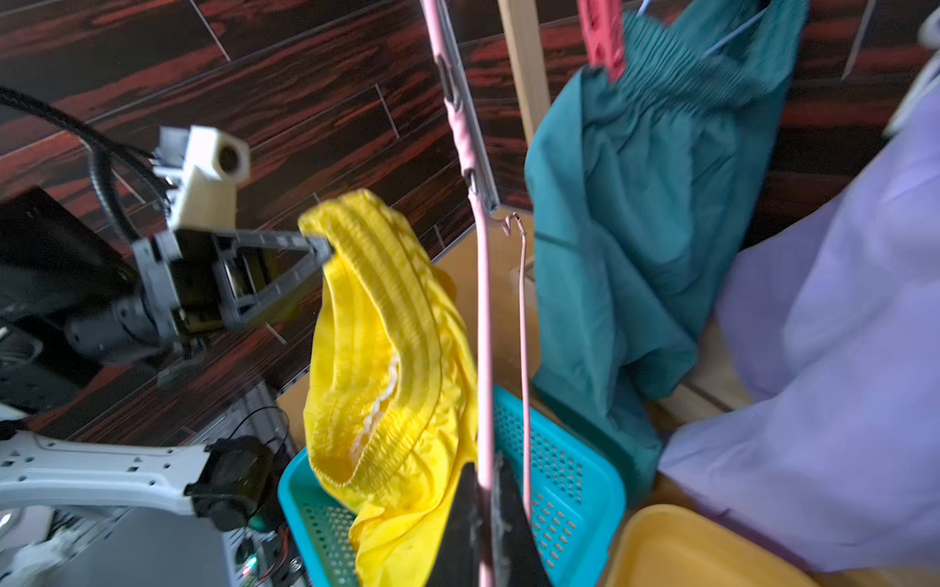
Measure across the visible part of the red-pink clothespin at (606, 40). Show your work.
True size ≈ 2.2 cm
Opposite edges: (585, 42), (623, 39)
Apparent size = √((623 - 585)² + (42 - 39)²) = 38 px
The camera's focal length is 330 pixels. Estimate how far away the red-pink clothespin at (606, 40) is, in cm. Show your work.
Depth = focal length · true size / apparent size = 330 · 2.2 / 38 = 19.1 cm
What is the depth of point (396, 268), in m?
0.254
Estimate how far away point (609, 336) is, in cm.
26.1
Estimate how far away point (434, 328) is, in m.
0.274
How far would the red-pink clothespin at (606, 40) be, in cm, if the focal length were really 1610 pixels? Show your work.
Depth = focal length · true size / apparent size = 1610 · 2.2 / 38 = 93.2 cm
